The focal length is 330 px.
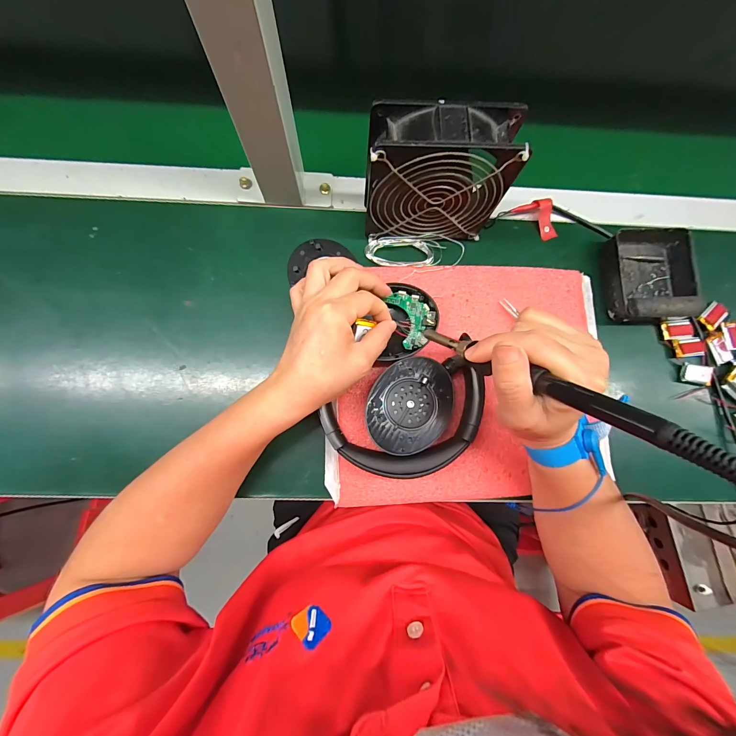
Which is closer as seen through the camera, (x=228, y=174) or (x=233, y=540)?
(x=228, y=174)

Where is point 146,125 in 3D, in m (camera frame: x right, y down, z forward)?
(-0.705, -0.772, 1.042)

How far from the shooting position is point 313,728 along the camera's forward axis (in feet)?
0.565

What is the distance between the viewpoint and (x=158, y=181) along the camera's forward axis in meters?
0.349

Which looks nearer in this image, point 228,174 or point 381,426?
point 381,426

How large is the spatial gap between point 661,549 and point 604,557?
1.238 ft

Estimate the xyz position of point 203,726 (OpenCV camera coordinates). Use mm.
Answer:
(-90, 195, 179)

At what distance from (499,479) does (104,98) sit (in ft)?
4.558

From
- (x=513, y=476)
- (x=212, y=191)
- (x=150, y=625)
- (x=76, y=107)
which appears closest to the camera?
(x=150, y=625)

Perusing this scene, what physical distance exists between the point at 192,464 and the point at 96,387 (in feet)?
0.506

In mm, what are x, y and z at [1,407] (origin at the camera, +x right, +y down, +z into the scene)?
(-344, 37, 308)

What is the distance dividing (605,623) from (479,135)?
0.381 meters

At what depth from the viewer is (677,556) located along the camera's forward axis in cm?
48.2

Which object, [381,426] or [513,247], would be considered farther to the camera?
[513,247]

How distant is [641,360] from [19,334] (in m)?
0.642

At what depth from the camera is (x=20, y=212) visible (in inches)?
13.19

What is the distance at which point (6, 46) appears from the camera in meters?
0.748

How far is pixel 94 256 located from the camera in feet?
1.100

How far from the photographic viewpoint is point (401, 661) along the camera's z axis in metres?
0.206

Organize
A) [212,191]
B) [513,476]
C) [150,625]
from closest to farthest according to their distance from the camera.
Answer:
[150,625]
[513,476]
[212,191]

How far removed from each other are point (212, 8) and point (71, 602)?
0.372 meters

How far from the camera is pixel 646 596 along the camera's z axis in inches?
10.06

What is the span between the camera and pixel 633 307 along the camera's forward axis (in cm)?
32.1
